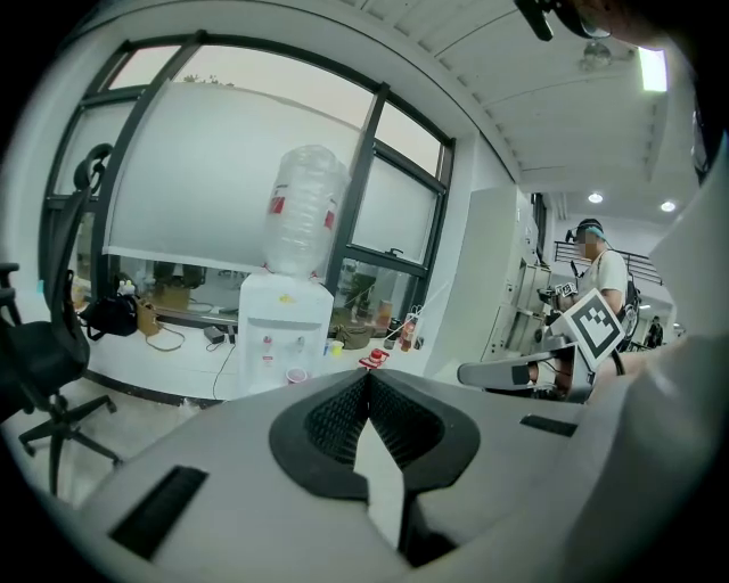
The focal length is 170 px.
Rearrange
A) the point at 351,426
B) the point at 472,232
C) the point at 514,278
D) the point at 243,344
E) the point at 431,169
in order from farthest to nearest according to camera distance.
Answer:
the point at 431,169 > the point at 472,232 > the point at 514,278 > the point at 243,344 > the point at 351,426

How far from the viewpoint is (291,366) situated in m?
0.596

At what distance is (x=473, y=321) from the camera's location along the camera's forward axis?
3.855 feet

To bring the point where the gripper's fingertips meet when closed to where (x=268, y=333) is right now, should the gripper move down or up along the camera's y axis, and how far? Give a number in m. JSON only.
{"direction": "down", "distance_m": 0.099}

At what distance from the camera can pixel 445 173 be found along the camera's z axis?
150.5cm

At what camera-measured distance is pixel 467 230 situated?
1.311 metres

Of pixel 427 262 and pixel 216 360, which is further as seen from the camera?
pixel 427 262

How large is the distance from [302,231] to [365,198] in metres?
0.865

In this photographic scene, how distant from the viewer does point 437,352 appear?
1.391 m

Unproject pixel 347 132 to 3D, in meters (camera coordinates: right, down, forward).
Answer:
(-0.134, -1.183, 1.031)

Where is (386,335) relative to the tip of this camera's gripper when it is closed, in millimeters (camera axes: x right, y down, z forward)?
(163, 326, 1257)

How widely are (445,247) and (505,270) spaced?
585mm

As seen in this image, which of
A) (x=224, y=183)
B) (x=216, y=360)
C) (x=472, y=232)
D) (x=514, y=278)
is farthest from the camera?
(x=472, y=232)

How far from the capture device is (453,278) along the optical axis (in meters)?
1.378

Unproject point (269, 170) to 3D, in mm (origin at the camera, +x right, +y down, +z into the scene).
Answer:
(-607, -750, 875)

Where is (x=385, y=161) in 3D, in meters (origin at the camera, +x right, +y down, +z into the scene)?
(0.159, -1.026, 1.189)

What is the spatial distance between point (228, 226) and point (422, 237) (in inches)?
61.29

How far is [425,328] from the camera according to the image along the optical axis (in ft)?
4.893

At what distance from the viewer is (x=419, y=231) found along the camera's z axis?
5.062 ft

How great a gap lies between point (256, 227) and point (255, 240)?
86 millimetres

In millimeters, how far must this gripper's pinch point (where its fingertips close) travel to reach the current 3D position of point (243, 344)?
556

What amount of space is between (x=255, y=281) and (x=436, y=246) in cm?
153.6

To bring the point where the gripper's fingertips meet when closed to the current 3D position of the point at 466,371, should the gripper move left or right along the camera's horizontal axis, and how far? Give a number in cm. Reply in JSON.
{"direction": "right", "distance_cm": 11.0}

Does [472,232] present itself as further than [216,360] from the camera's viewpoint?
Yes

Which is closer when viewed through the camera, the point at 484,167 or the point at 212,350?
the point at 212,350

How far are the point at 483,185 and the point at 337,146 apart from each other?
143.6 cm

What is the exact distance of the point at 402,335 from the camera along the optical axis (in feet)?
4.588
